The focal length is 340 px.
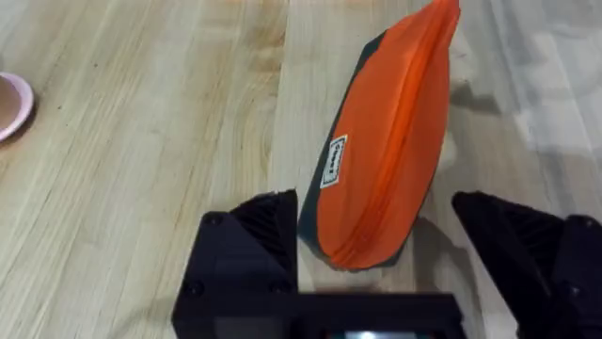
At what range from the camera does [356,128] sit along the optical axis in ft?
0.74

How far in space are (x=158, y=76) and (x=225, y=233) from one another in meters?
0.25

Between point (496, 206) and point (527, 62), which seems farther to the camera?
point (527, 62)

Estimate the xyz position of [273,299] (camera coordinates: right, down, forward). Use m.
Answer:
(-0.007, 0.036, 0.098)

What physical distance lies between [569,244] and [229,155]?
0.23 metres

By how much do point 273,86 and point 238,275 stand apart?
24.2 cm

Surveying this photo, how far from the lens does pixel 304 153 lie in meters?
0.29

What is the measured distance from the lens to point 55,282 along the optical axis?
0.24 m

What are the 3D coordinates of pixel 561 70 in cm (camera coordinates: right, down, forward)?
(26.3, -10.3, 34.2)

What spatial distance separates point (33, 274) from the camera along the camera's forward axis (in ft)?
0.79

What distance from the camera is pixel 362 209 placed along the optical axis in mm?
191

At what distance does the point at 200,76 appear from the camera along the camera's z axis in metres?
0.33

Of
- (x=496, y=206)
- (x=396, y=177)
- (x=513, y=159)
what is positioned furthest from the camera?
(x=513, y=159)

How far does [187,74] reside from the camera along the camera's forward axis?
32.5 centimetres

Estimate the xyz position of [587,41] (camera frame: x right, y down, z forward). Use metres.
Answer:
(0.305, -0.138, 0.361)

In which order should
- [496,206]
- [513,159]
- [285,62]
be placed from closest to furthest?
[496,206] < [513,159] < [285,62]

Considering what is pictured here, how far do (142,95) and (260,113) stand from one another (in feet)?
0.36

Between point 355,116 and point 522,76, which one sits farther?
point 522,76

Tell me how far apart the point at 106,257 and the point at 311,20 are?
0.963 ft

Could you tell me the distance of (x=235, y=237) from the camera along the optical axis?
0.12m

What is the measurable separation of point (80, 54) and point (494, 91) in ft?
1.32

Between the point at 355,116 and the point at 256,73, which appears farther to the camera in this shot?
the point at 256,73

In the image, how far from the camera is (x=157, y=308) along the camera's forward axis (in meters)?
0.23
